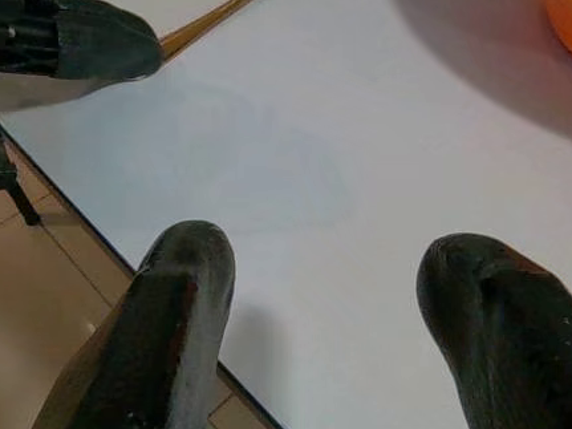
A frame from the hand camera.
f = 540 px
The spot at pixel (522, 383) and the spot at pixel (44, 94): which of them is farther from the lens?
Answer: The spot at pixel (44, 94).
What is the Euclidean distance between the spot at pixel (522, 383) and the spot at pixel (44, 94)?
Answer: 8.6 inches.
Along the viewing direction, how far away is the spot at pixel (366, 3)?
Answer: 10.4 inches.
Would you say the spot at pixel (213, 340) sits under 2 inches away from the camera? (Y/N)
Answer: N.
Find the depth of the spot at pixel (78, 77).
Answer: 8.5 inches.
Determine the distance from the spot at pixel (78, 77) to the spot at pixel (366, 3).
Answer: 5.6 inches.
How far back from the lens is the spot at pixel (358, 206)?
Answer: 7.8 inches.
